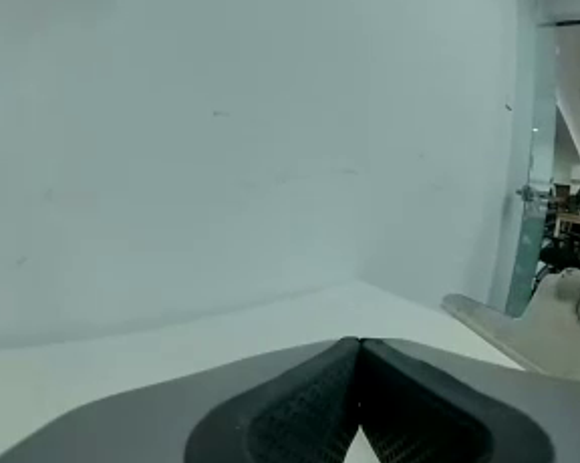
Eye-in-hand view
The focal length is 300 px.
### What's the z-distance of the spot at pixel (x=347, y=252) from the camera in centimetres?
65.4 cm

### Which is more close to camera, the spot at pixel (x=91, y=135) or the spot at pixel (x=381, y=365)?
the spot at pixel (x=381, y=365)

### What distance is the spot at pixel (x=121, y=292) from the camera at in centimetres?
41.4 cm

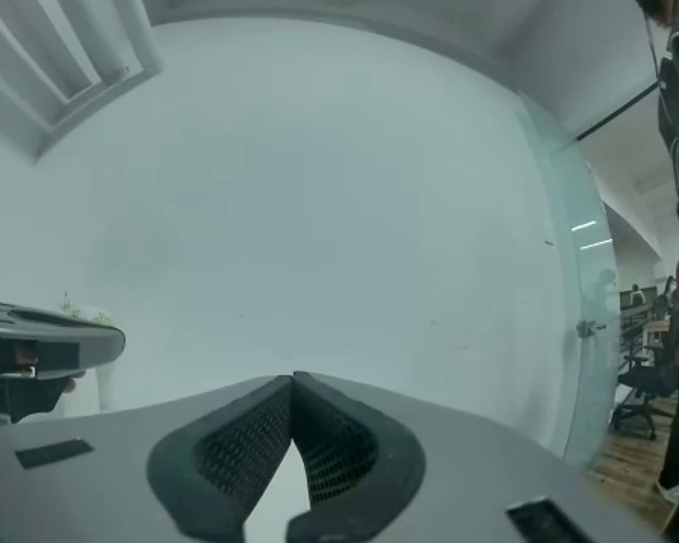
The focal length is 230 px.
### What's the z-distance of the spot at pixel (x=337, y=97) from the camera in centimetres?
76.4 cm

### Which is more close to camera, the spot at pixel (x=490, y=378) or the spot at pixel (x=209, y=121)?
the spot at pixel (x=209, y=121)

### What distance is the spot at pixel (x=418, y=298) from the camera at in centimetres?
69.3 cm

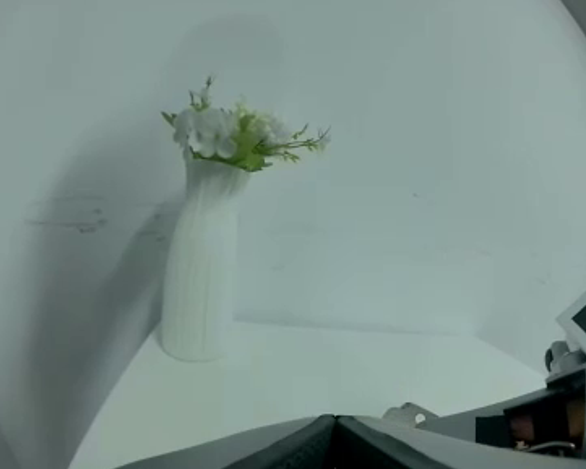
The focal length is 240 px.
### What's the z-distance of the spot at pixel (x=513, y=245) from the camera in centimetres?
55.3 cm

### Which is more close to camera, the spot at pixel (x=247, y=205) or the spot at pixel (x=510, y=140)?
the spot at pixel (x=247, y=205)

### What distance is the spot at pixel (x=137, y=369) from the camera at in centimetres?
24.0 cm

